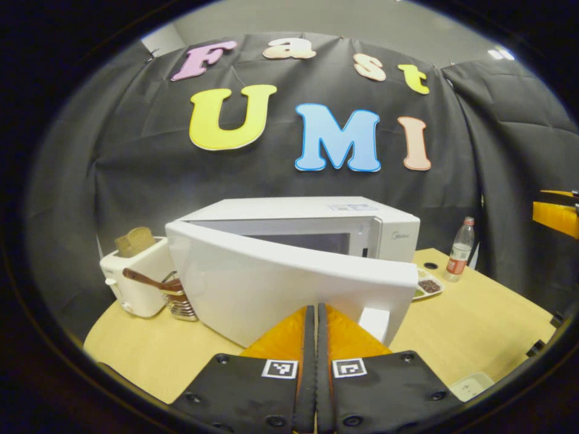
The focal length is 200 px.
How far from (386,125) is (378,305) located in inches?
34.70

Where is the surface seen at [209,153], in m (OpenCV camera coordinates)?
(-0.309, -0.271, 0.652)

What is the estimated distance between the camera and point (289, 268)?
0.520 feet

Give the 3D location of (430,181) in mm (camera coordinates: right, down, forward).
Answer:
(683, -210, 747)

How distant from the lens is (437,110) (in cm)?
69.4

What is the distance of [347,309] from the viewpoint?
14.0cm

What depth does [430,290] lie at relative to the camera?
0.408m

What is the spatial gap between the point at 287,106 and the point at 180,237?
69.1 cm

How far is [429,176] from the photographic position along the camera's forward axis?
74.3cm

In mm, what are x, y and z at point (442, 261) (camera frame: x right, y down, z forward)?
(603, 203, 567)

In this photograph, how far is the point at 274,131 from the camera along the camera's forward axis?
2.220 feet

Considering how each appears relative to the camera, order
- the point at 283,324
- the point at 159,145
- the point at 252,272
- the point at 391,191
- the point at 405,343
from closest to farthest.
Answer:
the point at 283,324
the point at 252,272
the point at 405,343
the point at 159,145
the point at 391,191

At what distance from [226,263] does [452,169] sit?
1130 mm

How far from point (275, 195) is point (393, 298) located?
0.654 m

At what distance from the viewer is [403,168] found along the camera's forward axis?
29.34 inches

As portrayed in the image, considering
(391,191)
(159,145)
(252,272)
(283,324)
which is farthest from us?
(391,191)

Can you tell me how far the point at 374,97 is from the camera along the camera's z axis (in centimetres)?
67.2

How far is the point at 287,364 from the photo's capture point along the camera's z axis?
0.208 feet

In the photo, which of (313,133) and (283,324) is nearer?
(283,324)

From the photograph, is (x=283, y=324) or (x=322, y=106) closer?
(x=283, y=324)

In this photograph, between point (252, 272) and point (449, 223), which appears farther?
point (449, 223)

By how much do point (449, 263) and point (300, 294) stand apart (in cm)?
58.1

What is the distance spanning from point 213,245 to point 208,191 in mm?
549
